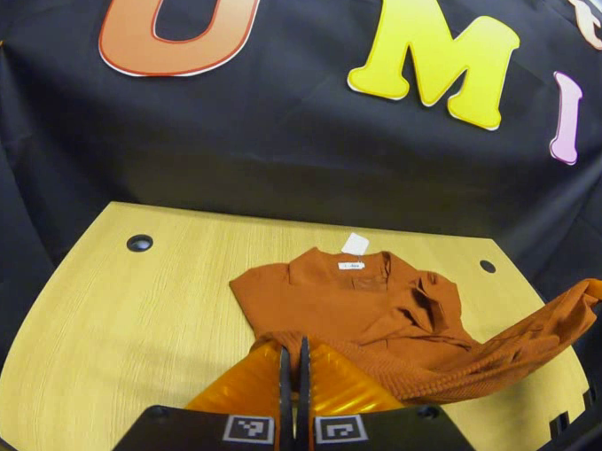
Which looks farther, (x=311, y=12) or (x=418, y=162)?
(x=418, y=162)

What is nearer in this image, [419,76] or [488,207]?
[419,76]

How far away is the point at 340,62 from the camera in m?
0.42

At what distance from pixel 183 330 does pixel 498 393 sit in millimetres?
536

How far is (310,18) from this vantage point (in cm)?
36.3

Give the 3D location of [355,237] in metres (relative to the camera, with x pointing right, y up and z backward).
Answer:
(0.125, -0.033, -0.648)

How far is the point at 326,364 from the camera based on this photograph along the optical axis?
0.11m

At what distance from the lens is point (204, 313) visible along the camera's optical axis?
0.40 m

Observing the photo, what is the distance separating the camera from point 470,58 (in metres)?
0.40

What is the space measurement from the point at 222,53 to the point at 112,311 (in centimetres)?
51.1

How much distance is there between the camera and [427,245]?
675 millimetres

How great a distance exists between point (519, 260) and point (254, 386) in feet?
3.56

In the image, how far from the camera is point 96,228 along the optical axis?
0.50 m

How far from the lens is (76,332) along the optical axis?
295mm

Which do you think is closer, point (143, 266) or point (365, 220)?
point (143, 266)

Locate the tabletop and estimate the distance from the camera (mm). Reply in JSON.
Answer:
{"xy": [133, 326], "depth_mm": 342}

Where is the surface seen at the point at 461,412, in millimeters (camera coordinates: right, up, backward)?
(244, -323, -287)

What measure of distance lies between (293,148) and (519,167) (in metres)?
0.58
